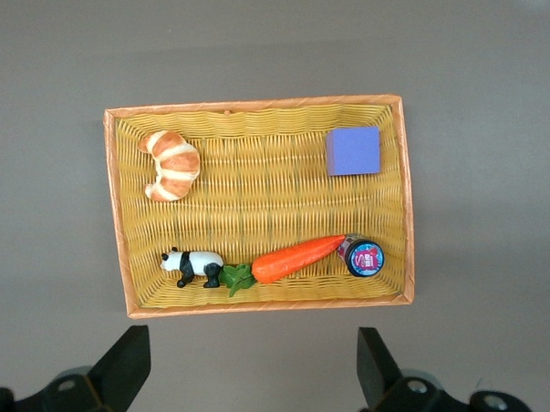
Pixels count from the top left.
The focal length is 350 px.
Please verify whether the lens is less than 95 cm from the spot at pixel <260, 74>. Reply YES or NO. YES
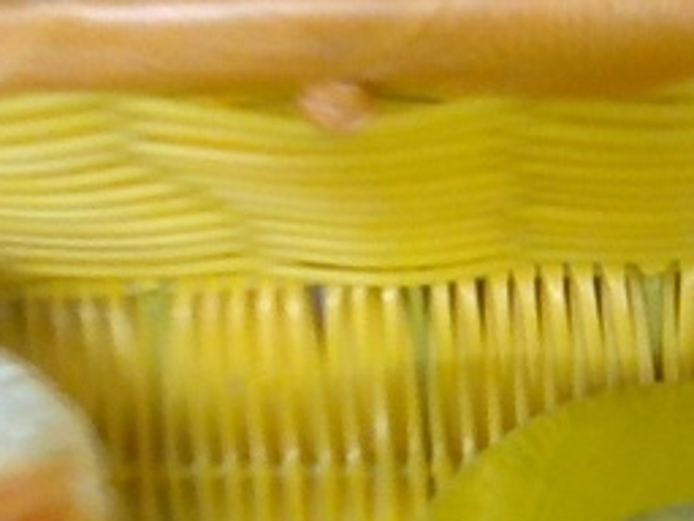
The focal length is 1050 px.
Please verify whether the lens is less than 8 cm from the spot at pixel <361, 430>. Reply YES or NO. NO
